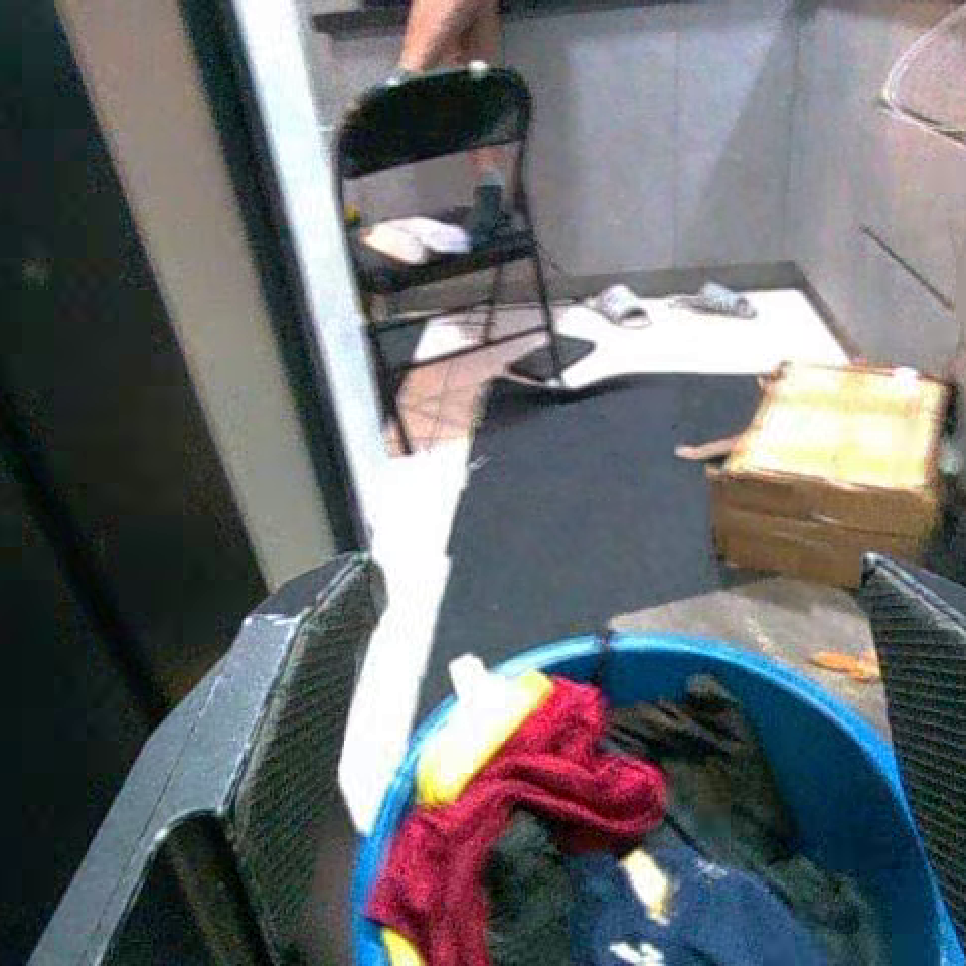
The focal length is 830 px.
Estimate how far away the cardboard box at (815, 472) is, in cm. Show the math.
Real size ≈ 29.3 cm
Edges: (725, 466), (936, 482)
Size in the image = √((936 - 725)² + (482 - 466)²) = 212 px
Distance from the camera = focal length × real size / size in the image = 830 × 29.3 / 212 = 114.7 cm
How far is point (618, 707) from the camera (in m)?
0.561
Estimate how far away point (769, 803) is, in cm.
53.2
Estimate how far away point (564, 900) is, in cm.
44.2
